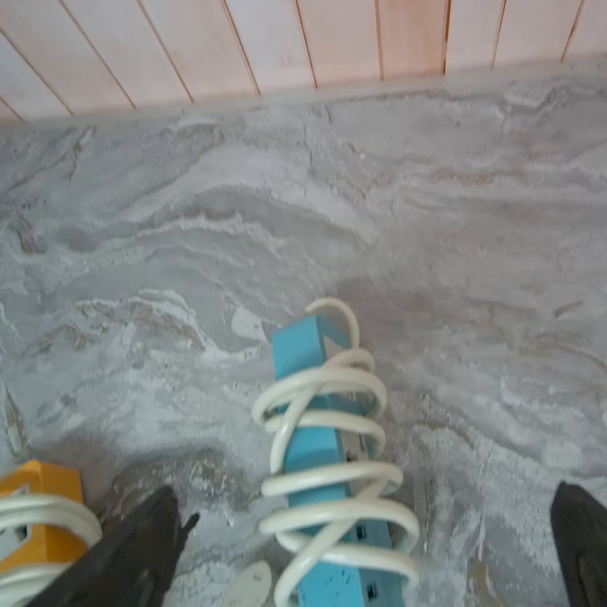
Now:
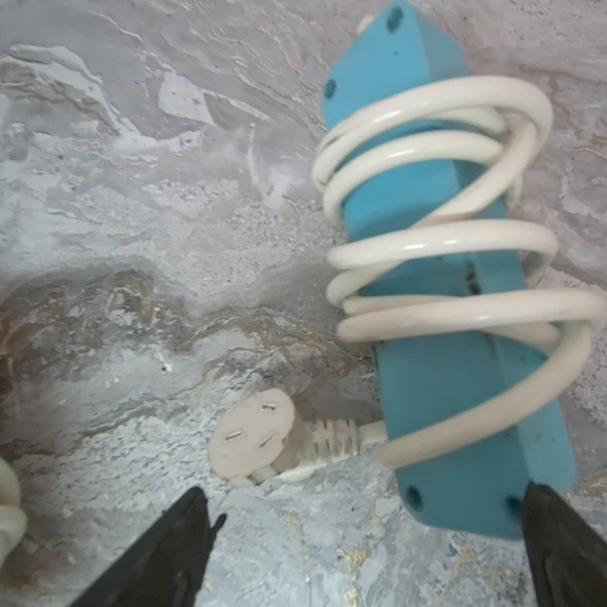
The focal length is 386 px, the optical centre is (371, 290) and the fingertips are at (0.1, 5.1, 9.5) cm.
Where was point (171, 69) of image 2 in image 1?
[240, 304]
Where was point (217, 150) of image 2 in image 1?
[269, 360]
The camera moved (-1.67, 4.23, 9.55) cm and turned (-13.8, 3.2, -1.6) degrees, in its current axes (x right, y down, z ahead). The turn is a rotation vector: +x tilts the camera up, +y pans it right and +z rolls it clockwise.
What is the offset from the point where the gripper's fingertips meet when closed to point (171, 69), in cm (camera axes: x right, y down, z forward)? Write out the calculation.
Same point in image 1: (240, 304)
Lens distortion: small, but non-square pixels can throw off triangulation
Estimated depth ≈ 20.3 cm
Right of the camera ≈ -10.5 cm
Down from the camera ≈ -10.8 cm
From the fingertips = (right, down, depth) - fingertips = (-10.5, -10.8, 20.3) - (0.1, 5.1, 9.5) = (-10.6, -15.9, 10.8) cm
If I closed now, would that point be between the fingertips? no
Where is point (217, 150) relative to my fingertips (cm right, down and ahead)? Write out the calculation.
Same point in image 1: (269, 360)
Lens distortion: small, but non-square pixels can throw off triangulation
Estimated depth ≈ 19.4 cm
Right of the camera ≈ -7.7 cm
Down from the camera ≈ -6.6 cm
From the fingertips = (right, down, depth) - fingertips = (-7.7, -6.6, 19.4) - (0.1, 5.1, 9.5) = (-7.8, -11.7, 9.9) cm
If I closed now, would that point be between the fingertips? no
